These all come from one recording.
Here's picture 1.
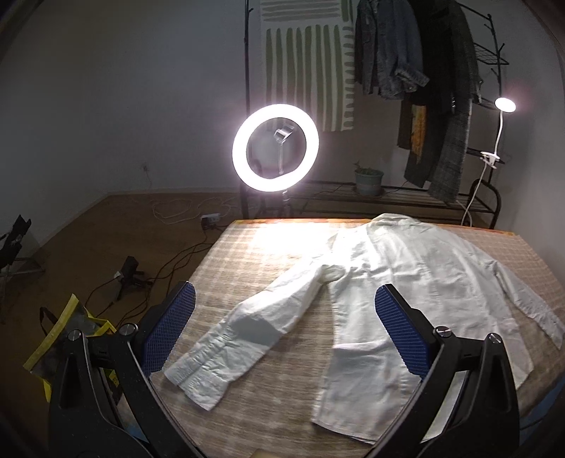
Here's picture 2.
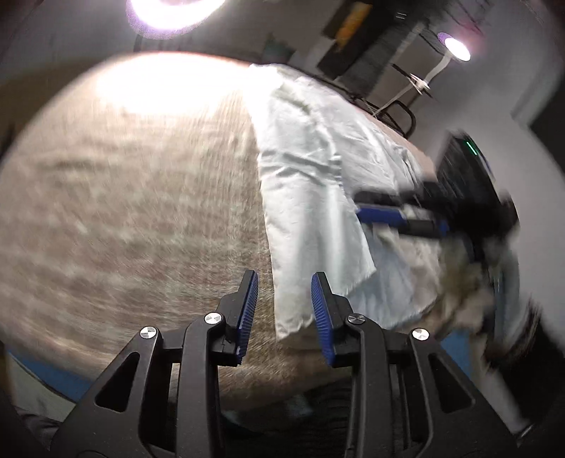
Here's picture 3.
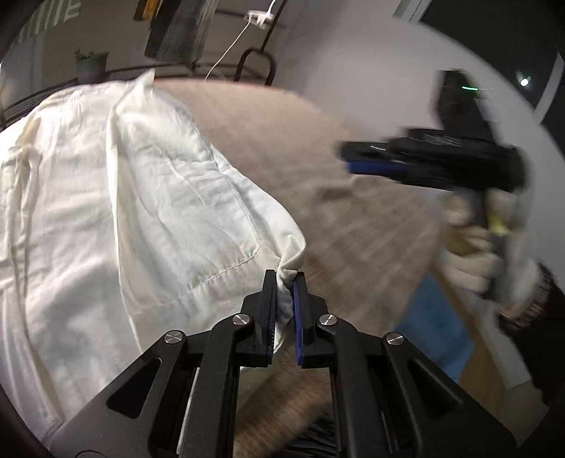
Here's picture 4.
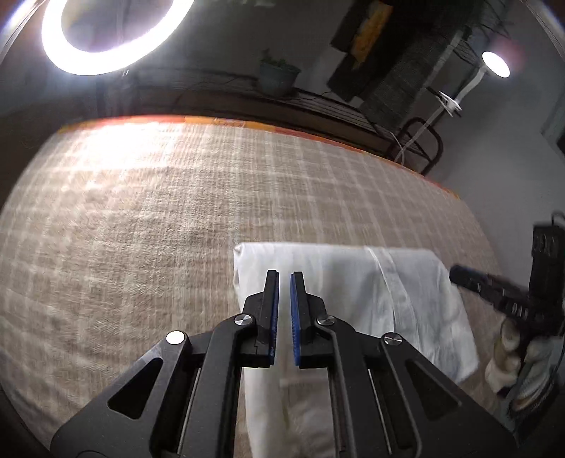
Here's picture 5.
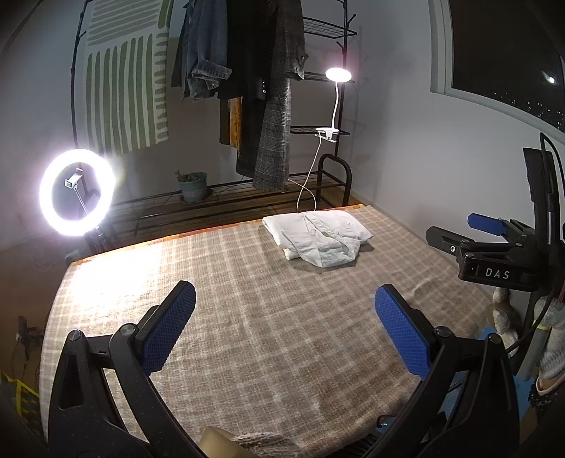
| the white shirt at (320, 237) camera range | 64.0 cm |
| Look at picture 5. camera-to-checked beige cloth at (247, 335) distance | 36.8 cm |
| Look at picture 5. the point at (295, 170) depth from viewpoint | 166.1 cm |
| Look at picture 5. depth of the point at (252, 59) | 60.0 cm |
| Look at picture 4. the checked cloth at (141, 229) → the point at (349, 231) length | 24.4 cm |
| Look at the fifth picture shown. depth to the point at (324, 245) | 59.0 cm |
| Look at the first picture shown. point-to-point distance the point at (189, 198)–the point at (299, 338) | 160.6 cm |
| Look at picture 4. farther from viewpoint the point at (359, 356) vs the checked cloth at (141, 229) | The checked cloth at (141, 229) |
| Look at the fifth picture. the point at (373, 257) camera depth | 58.0 cm |
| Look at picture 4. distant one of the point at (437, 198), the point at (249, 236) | The point at (437, 198) |
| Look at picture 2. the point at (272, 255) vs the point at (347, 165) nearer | The point at (272, 255) |
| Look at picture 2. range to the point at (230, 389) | 11.5 cm |
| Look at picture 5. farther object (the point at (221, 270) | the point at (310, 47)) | The point at (310, 47) |
